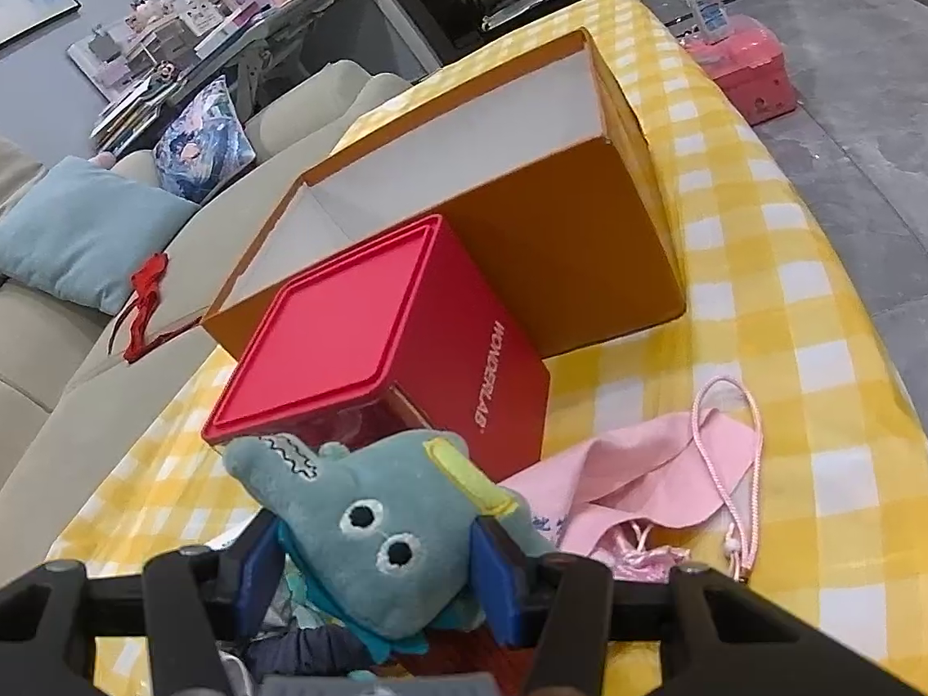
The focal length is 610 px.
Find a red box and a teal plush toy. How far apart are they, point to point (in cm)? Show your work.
Red box: pixel (391, 335), depth ≈ 23.6 cm
Teal plush toy: pixel (378, 519), depth ≈ 13.7 cm
Difference across the image ≈ 4.9 cm
Depth difference = 23.6 - 13.7 = 9.9 cm
Distance = √(difference across the image² + depth difference²) = √(4.9² + 9.9²) = 11.0 cm
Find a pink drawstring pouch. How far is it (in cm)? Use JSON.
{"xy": [668, 472], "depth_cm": 23.7}
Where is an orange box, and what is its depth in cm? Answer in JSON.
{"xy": [577, 235], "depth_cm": 28.0}
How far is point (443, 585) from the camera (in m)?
0.13
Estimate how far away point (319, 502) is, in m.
0.14
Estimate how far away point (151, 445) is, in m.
0.61
